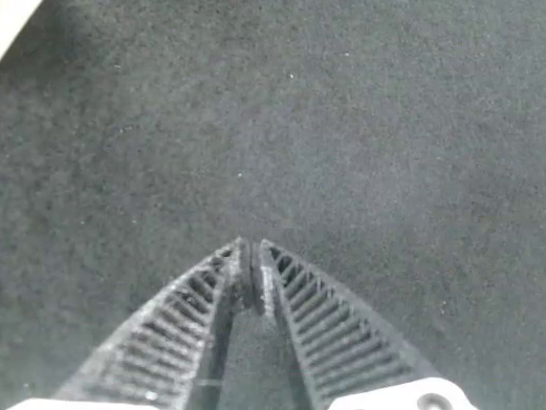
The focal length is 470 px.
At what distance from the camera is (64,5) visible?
16.0 centimetres

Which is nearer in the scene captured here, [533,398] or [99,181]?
[99,181]

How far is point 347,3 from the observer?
0.184 m

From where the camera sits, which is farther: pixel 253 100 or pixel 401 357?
pixel 253 100

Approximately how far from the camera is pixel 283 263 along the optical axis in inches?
5.10

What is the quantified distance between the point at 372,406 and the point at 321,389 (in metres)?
0.012

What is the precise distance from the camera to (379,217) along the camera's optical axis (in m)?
0.178

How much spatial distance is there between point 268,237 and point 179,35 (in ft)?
0.256

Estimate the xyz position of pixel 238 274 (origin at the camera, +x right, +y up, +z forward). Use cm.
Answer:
(-0.9, -1.8, 12.4)

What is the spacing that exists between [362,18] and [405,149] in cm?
5.4

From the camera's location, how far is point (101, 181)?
0.515 feet

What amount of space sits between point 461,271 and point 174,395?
13.3 cm

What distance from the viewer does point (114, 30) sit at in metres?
0.163

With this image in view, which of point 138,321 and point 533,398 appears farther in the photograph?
point 533,398

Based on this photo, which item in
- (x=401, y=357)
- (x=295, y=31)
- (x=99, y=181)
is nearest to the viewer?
(x=401, y=357)

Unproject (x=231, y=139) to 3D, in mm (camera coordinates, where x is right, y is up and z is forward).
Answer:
(-15, 23, 168)

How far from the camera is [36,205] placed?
152mm

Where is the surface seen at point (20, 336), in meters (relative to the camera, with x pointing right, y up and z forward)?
(-0.076, -0.039, 0.148)

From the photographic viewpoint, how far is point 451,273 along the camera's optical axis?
0.599 ft

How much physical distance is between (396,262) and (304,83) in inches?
2.97

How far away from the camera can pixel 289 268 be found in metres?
0.122

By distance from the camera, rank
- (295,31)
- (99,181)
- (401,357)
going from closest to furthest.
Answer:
(401,357)
(99,181)
(295,31)

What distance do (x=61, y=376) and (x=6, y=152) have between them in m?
0.071
